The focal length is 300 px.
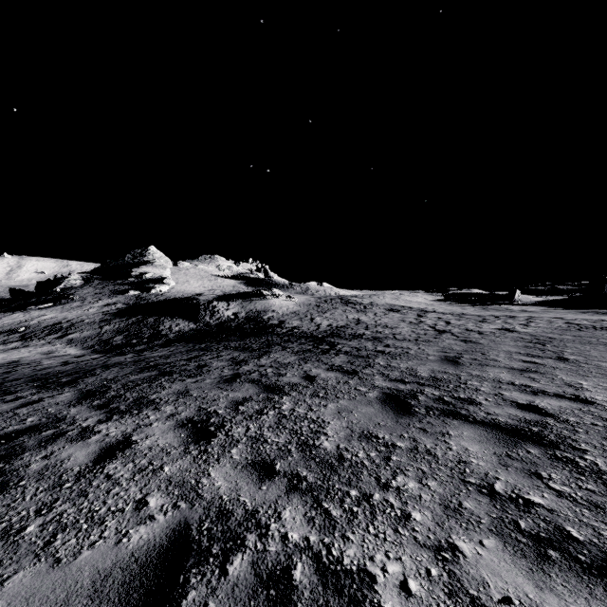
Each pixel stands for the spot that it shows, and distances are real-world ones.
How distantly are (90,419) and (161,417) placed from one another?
3.94 ft

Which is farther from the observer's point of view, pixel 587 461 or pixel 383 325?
pixel 383 325

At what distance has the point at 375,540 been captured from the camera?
2137 mm

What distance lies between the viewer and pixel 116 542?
2.20 meters

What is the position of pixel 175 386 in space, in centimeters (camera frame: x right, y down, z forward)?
(-291, 189, 693)

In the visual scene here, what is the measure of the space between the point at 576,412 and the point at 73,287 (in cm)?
7153

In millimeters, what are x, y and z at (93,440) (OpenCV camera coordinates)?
(-2793, 1822, 4035)

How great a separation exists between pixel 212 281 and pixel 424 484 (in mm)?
73659

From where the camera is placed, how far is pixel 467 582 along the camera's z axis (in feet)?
5.88

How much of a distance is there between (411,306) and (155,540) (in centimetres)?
3829

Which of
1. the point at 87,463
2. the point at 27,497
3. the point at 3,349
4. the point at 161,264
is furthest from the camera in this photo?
the point at 161,264

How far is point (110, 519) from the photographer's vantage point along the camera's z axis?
246 centimetres

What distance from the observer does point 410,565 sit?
1.92 metres

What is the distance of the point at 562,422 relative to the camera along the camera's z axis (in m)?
4.05

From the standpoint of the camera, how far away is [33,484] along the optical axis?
3.02 meters

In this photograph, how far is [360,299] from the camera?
4650cm

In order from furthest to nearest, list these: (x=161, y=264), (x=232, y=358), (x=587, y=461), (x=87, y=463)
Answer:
(x=161, y=264) → (x=232, y=358) → (x=87, y=463) → (x=587, y=461)

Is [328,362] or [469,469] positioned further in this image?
[328,362]

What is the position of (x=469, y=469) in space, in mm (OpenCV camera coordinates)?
(1654, 1644, 3016)

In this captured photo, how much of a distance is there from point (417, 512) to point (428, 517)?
8 centimetres

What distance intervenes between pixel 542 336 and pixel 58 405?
53.7ft

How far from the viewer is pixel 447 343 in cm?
1149

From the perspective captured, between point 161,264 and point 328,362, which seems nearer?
point 328,362
